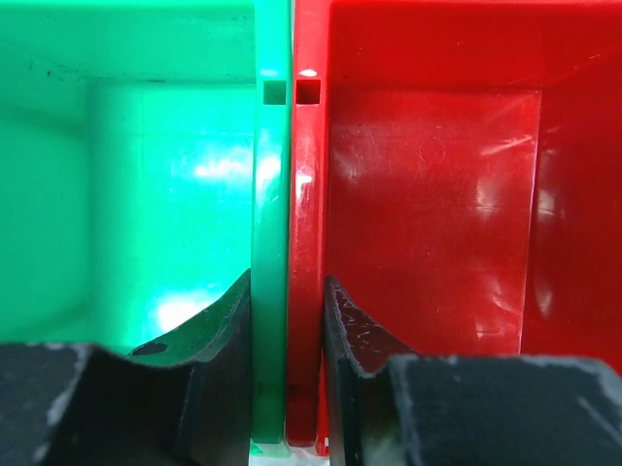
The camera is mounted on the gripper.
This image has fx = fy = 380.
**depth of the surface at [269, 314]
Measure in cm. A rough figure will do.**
11 centimetres

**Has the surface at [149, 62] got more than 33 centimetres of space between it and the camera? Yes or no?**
no

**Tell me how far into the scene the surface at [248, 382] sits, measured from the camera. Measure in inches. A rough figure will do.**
4 inches

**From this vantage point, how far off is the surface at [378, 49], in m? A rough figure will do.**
0.15 metres

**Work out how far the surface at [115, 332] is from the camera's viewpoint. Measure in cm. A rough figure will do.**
20 centimetres

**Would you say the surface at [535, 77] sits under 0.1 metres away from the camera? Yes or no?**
no

